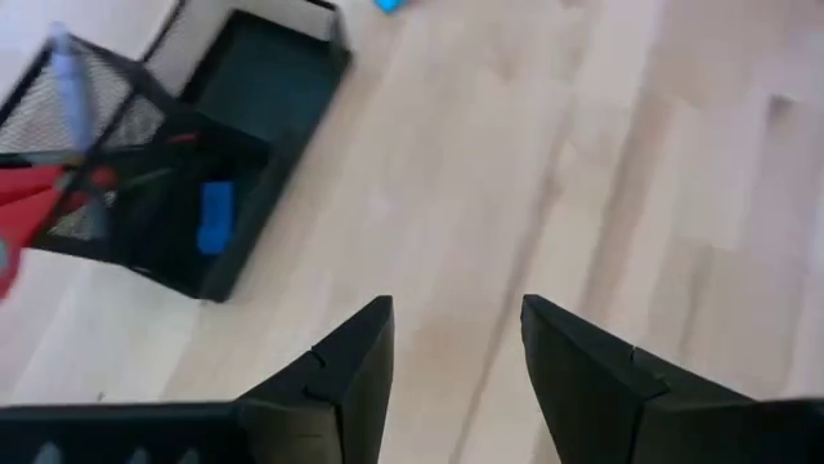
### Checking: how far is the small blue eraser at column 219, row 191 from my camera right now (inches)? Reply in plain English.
The camera is separated from the small blue eraser at column 219, row 191 by 11.4 inches.

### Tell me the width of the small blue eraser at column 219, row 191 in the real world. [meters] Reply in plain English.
The small blue eraser at column 219, row 191 has a width of 0.021 meters.

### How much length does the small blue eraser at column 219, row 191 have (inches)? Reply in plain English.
In the real world, the longest dimension of the small blue eraser at column 219, row 191 is about 2.0 inches.

